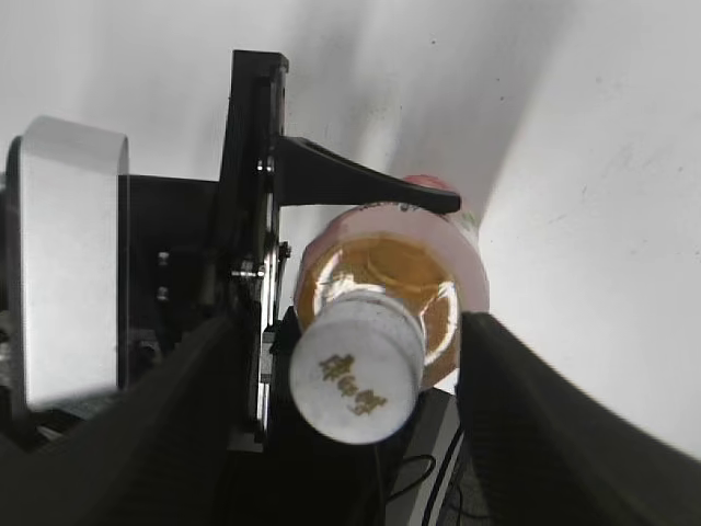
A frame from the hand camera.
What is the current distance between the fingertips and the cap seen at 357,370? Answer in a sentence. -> The cap seen at 357,370 sits 1 cm from the gripper's fingertips.
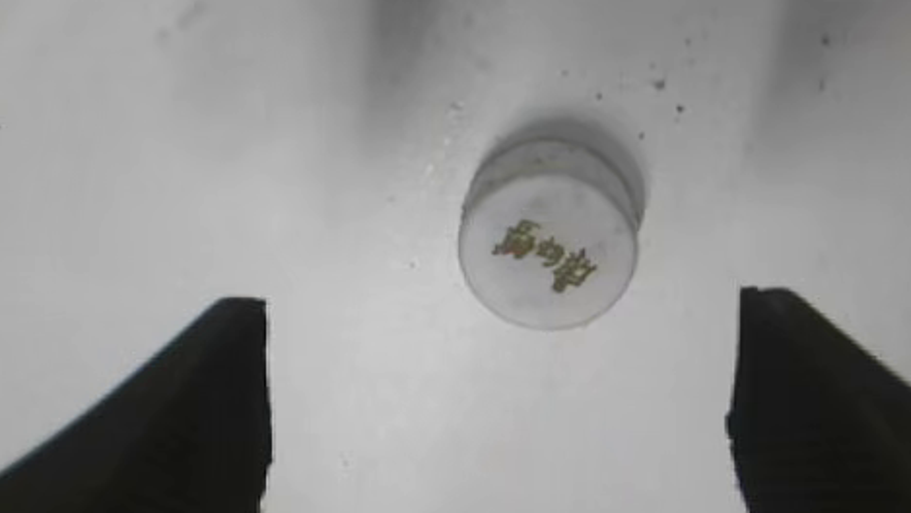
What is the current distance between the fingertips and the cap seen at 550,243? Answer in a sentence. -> The cap seen at 550,243 sits 3 cm from the gripper's fingertips.
